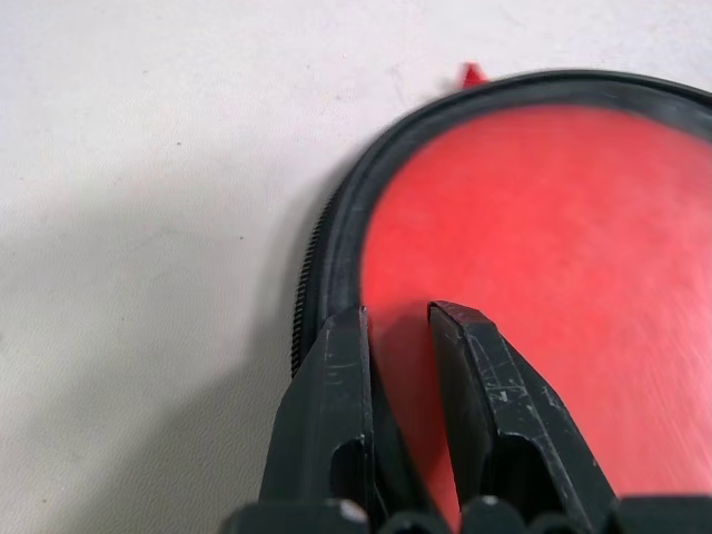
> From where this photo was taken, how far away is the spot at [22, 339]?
113mm
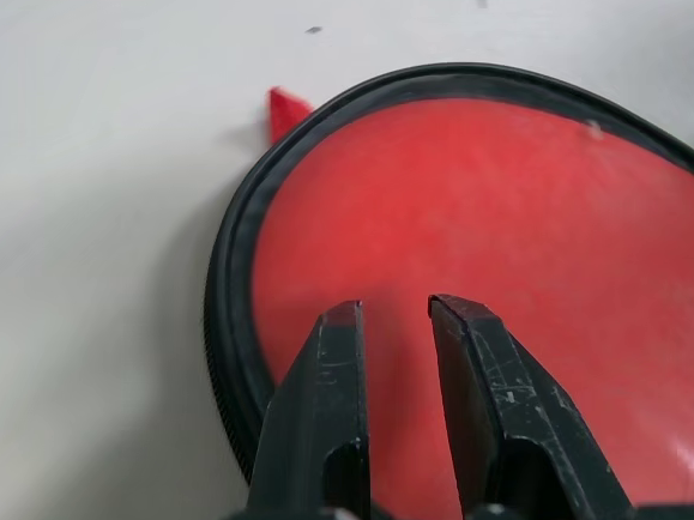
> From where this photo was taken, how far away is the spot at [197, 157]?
156mm
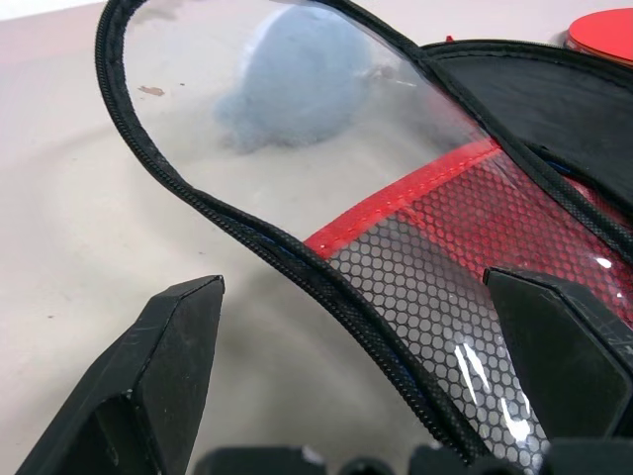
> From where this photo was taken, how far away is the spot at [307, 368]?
130mm
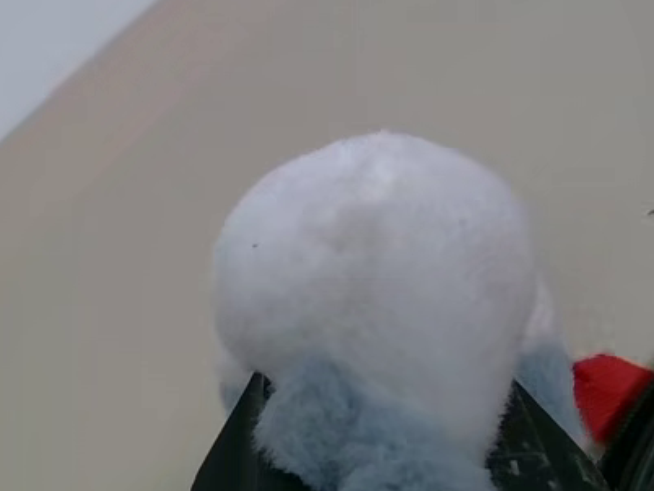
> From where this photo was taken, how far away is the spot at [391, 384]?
67mm
